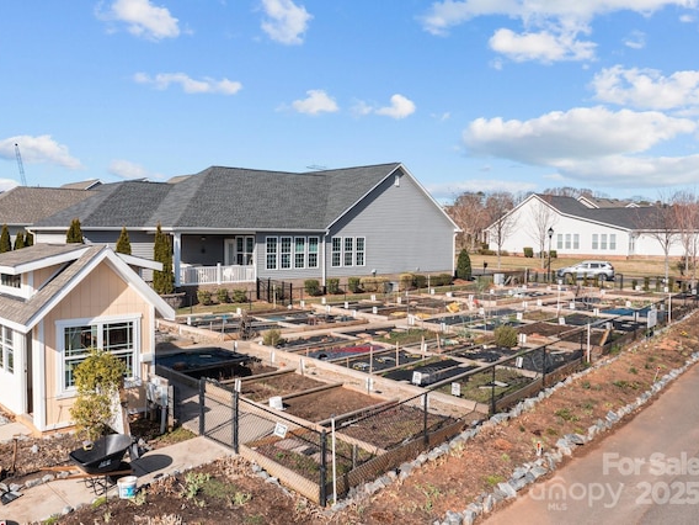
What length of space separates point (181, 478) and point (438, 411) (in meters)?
6.20

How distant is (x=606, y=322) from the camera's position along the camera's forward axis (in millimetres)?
22587

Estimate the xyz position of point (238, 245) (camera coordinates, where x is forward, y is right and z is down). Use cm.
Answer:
(3331, -669, -100)

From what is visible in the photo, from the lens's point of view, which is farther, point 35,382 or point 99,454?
point 35,382

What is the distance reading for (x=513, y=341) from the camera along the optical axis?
761 inches

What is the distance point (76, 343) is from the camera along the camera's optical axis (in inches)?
436

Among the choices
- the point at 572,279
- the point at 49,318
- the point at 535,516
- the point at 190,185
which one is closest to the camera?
the point at 535,516

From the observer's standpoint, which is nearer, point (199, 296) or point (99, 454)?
point (99, 454)

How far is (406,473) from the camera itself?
9.31 m

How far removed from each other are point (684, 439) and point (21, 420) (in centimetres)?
1378

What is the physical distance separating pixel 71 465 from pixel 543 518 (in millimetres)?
7672

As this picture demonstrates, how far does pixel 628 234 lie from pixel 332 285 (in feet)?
133

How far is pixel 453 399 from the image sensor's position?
13.1 metres

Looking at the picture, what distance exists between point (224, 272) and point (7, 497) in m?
22.6

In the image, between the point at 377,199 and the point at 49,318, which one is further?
the point at 377,199

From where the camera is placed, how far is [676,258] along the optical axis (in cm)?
5986

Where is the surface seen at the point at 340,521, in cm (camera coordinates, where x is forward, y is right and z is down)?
(781, -13, 363)

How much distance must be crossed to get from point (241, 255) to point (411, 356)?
17.9 meters

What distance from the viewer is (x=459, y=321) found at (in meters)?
24.7

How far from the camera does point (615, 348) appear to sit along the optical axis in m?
19.3

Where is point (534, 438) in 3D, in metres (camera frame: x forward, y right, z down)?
(11.34, 3.73, 3.53)

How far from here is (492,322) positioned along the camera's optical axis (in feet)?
80.4

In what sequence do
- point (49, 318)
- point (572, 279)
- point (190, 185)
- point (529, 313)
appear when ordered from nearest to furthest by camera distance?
point (49, 318)
point (529, 313)
point (190, 185)
point (572, 279)
